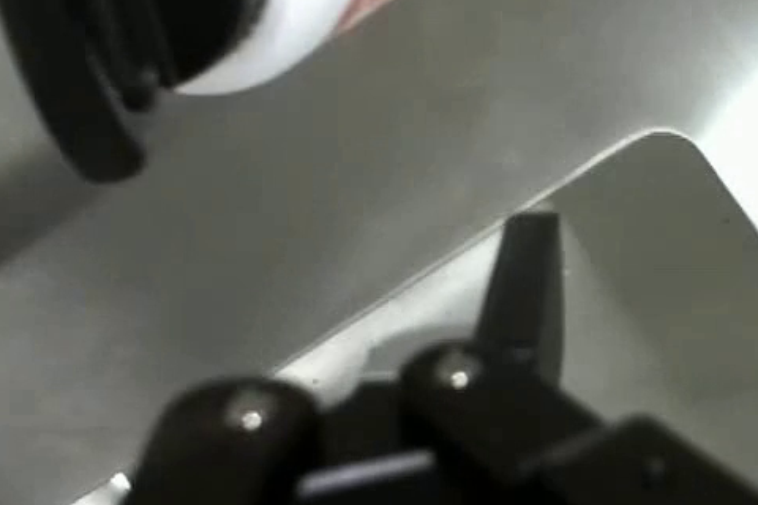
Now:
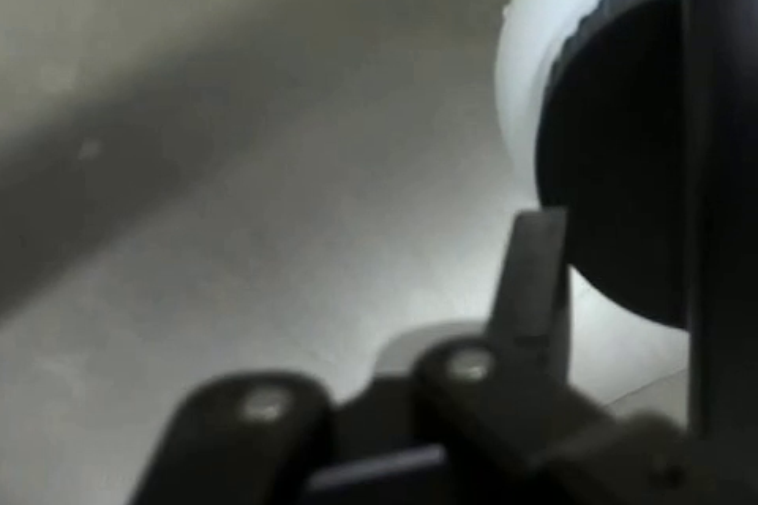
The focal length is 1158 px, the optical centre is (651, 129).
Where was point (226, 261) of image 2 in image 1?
[55, 213]
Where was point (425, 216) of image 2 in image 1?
[207, 159]
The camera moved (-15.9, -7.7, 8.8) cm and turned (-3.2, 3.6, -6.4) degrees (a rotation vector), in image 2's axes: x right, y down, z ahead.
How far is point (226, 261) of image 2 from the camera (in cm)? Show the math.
Match in image 1: (55, 213)
Lens distortion: small
Without the rotation = (55, 213) rotated by (3.2, -3.6, 6.4) degrees = (-42, 77)
Parallax in x = -42 − 226 = -268 px
Pixels from centre = -42 − 651 = -693 px
Depth = (focal length × move right − pixels from centre × move ahead) ÷ parallax = (1158 × (-15.9) − (-693) × 8.8) ÷ (-268) = (-18412.2 − (-6098.4)) ÷ (-268) = -12313.8 ÷ (-268) = 45.9 cm
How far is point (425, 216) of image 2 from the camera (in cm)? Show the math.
Match in image 1: (207, 159)
Lens distortion: small
Without the rotation = (207, 159) rotated by (3.2, -3.6, 6.4) degrees = (124, 39)
Parallax in x = 124 − 425 = -301 px
Pixels from centre = 124 − 651 = -527 px
Depth = (focal length × move right − pixels from centre × move ahead) ÷ parallax = (1158 × (-15.9) − (-527) × 8.8) ÷ (-301) = (-18412.2 − (-4637.6)) ÷ (-301) = -13774.6 ÷ (-301) = 45.8 cm
